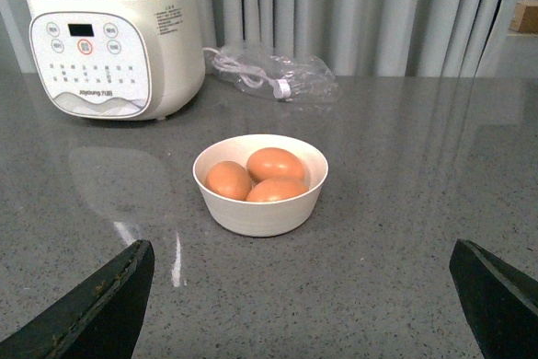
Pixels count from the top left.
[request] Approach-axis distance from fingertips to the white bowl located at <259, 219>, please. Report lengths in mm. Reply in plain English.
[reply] The fingertips would draw even with the white bowl located at <259, 219> after a forward move of 157 millimetres.
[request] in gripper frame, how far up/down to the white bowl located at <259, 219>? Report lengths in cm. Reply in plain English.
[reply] The up/down move of the end effector in its own frame that lines it up with the white bowl located at <259, 219> is 11.2 centimetres down.
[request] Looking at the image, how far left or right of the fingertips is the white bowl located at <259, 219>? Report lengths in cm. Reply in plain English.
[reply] Relative to the jaws, the side-to-side position of the white bowl located at <259, 219> is 1.3 centimetres to the left.
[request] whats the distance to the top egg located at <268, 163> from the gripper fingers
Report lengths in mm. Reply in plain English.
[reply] The gap between the jaw tips and the top egg located at <268, 163> is about 250 millimetres.
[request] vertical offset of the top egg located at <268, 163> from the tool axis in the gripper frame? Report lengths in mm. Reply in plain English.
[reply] In the gripper frame, the vertical correction needed to align with the top egg located at <268, 163> is 101 millimetres down.
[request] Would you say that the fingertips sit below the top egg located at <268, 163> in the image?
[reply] Yes.
